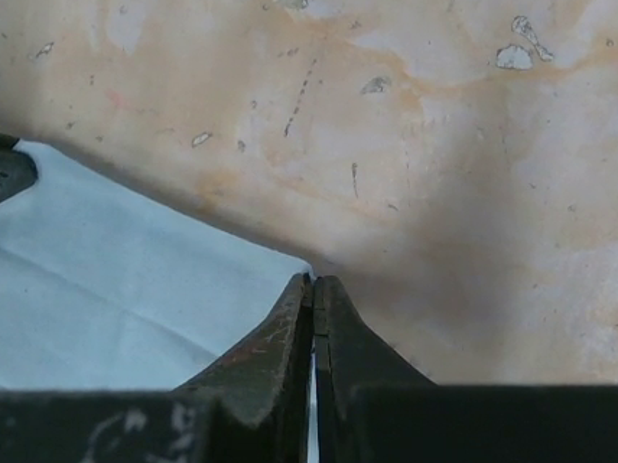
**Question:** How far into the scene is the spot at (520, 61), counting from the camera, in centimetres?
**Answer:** 12.8 centimetres

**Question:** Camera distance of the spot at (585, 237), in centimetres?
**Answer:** 12.8 centimetres

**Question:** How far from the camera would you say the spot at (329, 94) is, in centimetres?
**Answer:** 14.5 centimetres

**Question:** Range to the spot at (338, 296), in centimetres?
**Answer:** 12.6 centimetres

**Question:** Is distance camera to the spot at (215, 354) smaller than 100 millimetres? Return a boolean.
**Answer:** false

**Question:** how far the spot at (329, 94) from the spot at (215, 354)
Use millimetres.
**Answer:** 87 millimetres

